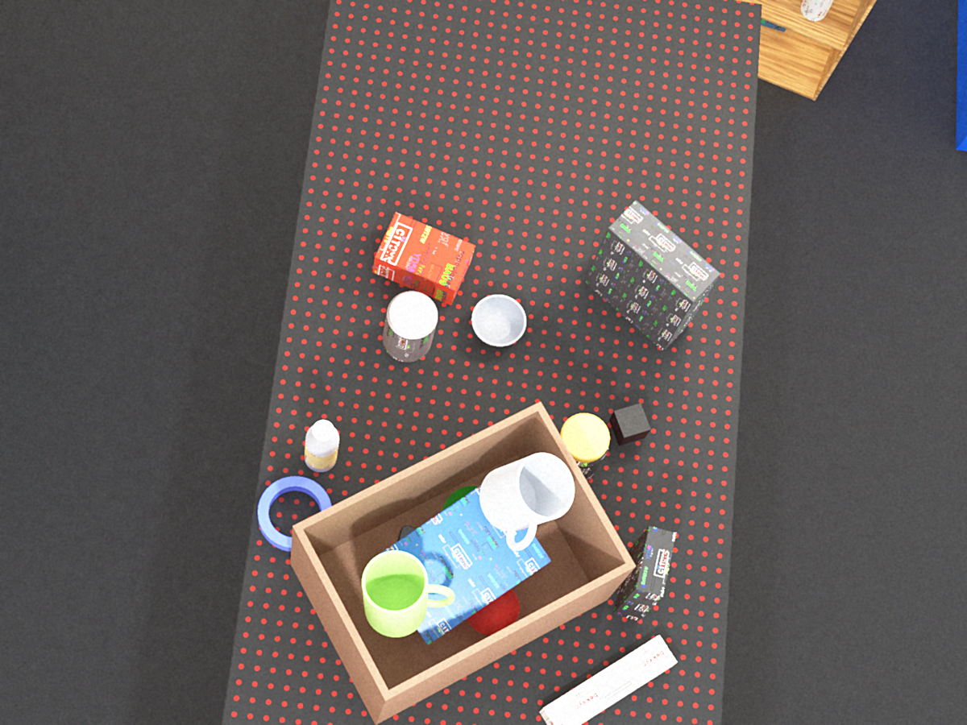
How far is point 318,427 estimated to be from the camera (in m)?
2.54

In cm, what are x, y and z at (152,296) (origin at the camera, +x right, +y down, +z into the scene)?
(-63.4, -12.7, 349.1)

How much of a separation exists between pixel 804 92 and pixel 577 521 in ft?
5.11

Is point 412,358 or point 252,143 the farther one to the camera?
point 252,143

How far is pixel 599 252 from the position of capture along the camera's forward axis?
8.816ft

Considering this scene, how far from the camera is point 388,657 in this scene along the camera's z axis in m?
2.58

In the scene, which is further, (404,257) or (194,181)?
(194,181)

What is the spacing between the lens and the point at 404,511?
8.665 ft

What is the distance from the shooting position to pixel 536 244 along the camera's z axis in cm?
281.4

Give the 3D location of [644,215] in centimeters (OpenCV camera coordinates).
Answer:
(23.1, -21.2, 262.1)

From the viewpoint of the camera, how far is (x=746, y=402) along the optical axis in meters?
3.56

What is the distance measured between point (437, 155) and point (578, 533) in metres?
0.66

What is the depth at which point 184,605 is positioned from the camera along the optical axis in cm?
330.3

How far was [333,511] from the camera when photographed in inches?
95.00

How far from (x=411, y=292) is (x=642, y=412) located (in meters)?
0.39

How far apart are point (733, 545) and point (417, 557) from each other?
3.685ft

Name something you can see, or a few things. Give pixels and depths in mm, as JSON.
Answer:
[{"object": "box", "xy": [610, 685], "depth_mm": 2562}]

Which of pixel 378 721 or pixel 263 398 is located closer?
pixel 378 721
